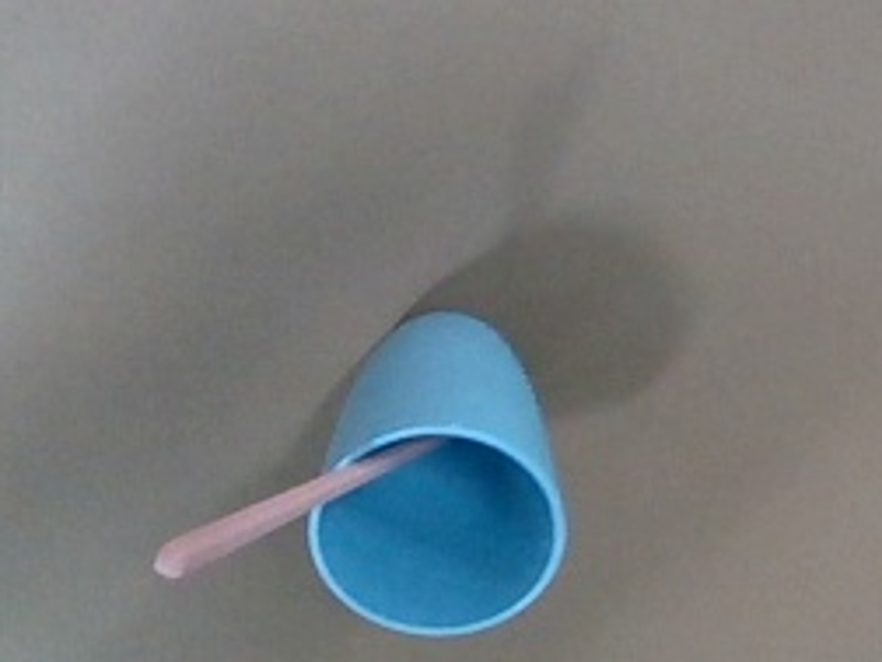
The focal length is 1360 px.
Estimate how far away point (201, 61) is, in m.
0.457
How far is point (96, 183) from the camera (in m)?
0.469
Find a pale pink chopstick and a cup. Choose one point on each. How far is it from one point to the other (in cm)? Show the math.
Pale pink chopstick: at (194, 551), depth ≈ 36.4 cm
Cup: at (449, 544), depth ≈ 46.5 cm
Gap in the image plane ≈ 6.0 cm
Depth gap = 46.5 - 36.4 = 10.1 cm
Distance = sqrt(gap in the image plane^2 + depth gap^2) = sqrt(6.0^2 + 10.1^2) = 11.7 cm
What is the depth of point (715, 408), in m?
0.532
